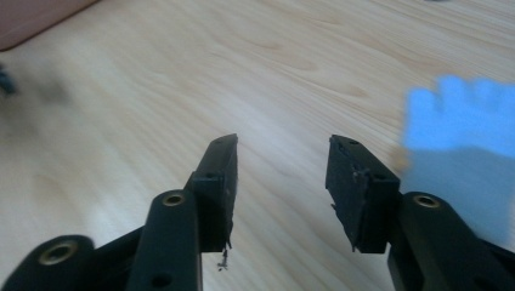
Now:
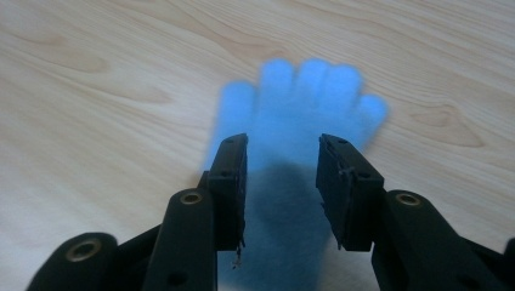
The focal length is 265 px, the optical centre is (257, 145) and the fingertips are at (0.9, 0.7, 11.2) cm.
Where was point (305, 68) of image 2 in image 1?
[477, 85]
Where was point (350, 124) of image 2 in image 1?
out of view
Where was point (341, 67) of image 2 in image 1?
[508, 86]
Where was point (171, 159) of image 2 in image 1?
[374, 135]
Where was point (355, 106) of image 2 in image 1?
out of view
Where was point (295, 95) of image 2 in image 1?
[474, 103]
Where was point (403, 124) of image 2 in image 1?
out of view
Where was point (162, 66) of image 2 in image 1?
[355, 71]
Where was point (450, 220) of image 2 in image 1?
out of view
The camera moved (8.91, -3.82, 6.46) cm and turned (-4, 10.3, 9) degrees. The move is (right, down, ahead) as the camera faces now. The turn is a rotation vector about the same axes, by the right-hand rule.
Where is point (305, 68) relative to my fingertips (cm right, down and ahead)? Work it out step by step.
In image 1: (477, 85)
Lens distortion: small
With the camera's turn undone = (477, 85) rotated by (4, -10.3, -9) degrees = (398, 46)
Disparity in x = 398 − 305 = 93 px
Pixels from centre = 398 − 257 = 141 px
Depth = (focal length × move right − pixels from centre × move ahead) ÷ disparity = (265 × 8.91 − 141 × 6.46) ÷ 93 = (2361.15 − 910.86) ÷ 93 = 1450.29 ÷ 93 = 15.6 cm
Right of the camera = (x − centre x) × depth ÷ focal length = (305 − 257) × 15.6 ÷ 265 = 2.8 cm
Down from the camera = (y − centre y) × depth ÷ focal length = (68 − 145) × 15.6 ÷ 265 = -4.5 cm
Offset = (right, down, depth) − fingertips = (2.8, -4.5, 15.6) − (0.9, 0.7, 11.2) = (1.9, -5.2, 4.4) cm
Between the fingers? no
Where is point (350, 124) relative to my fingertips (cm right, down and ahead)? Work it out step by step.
In image 1: out of view, so can't triangulate
Depth by eye ≈ 13.6 cm
Right of the camera = (x − centre x) × depth ÷ focal length = (350 − 257) × 13.6 ÷ 265 = 4.8 cm
Down from the camera = (y − centre y) × depth ÷ focal length = (124 − 145) × 13.6 ÷ 265 = -1.1 cm
Offset = (right, down, depth) − fingertips = (4.8, -1.1, 13.6) − (0.9, 0.7, 11.2) = (3.9, -1.8, 2.4) cm
Between the fingers? no
